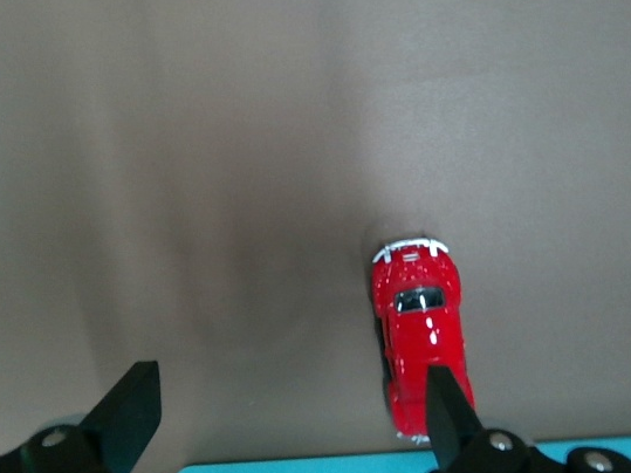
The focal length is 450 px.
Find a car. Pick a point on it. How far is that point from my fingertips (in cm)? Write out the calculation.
Where the fingertips would meet: pixel (297, 376), depth ≈ 16.4 cm
Car: pixel (416, 290), depth ≈ 22.3 cm
Ahead = object depth - fingertip depth = 22.3 - 16.4 = 5.9 cm
Right of the fingertips ≈ 5.5 cm
Down from the fingertips ≈ -2.1 cm
Straight-line distance = sqrt(ahead^2 + right^2 + down^2) = sqrt(5.9^2 + 5.5^2 + (-2.1)^2) = 8.3 cm
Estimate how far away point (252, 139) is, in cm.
24.3
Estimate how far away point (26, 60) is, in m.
0.244
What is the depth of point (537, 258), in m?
0.244
